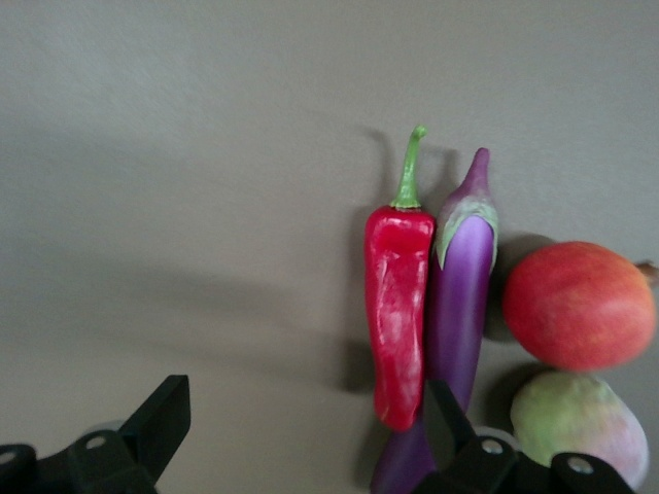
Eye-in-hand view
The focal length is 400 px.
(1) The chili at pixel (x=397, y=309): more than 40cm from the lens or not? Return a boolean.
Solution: False
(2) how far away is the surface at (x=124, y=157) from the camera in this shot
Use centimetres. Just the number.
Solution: 24.4
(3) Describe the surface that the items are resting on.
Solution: The items are on a plain, light grey surface with soft shadows across it.
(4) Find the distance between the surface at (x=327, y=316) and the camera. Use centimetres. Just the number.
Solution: 27.1
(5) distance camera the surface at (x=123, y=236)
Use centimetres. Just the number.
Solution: 25.3
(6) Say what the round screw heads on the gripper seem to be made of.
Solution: Metal, it seems.
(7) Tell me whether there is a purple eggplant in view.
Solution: Yes, there is.
